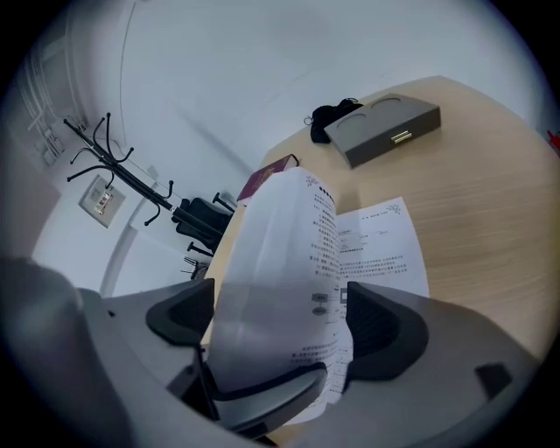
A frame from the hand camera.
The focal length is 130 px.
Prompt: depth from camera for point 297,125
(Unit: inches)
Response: In camera coordinates, point 297,125 has a depth of 24.3 in.

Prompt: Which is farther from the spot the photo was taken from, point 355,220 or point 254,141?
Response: Of point 355,220 and point 254,141, the one farther from the camera is point 254,141.

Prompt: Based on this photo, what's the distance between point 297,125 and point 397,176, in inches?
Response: The distance of point 297,125 from point 397,176 is about 24.7 in.

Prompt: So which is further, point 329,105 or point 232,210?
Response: Comparing point 232,210 and point 329,105, the more distant object is point 232,210.

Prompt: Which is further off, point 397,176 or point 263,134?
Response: Of point 397,176 and point 263,134, the one farther from the camera is point 263,134.

